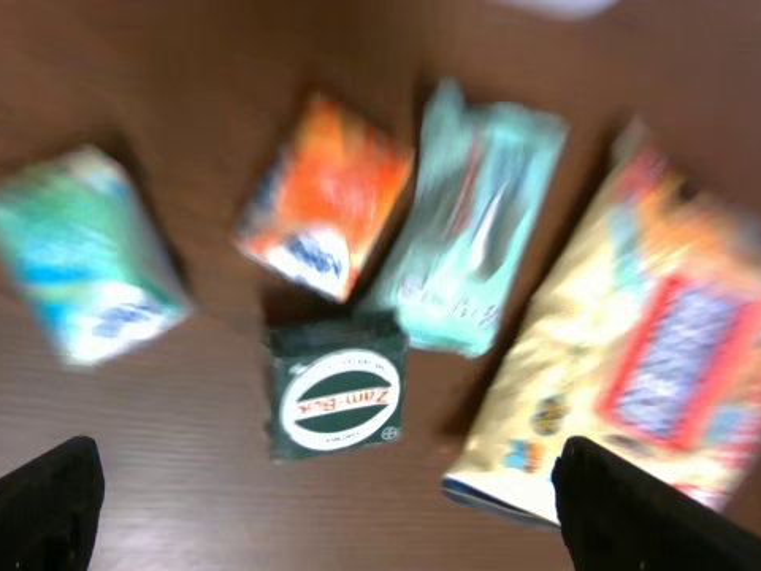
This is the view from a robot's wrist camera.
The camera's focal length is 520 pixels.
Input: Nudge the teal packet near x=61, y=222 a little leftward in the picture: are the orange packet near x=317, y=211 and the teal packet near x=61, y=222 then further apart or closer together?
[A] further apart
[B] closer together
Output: [A] further apart
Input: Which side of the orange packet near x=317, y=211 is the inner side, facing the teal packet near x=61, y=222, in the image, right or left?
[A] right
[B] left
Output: [B] left
